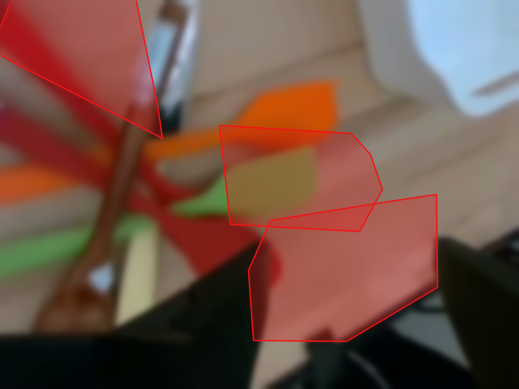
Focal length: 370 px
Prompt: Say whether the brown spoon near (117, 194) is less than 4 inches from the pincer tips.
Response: nope

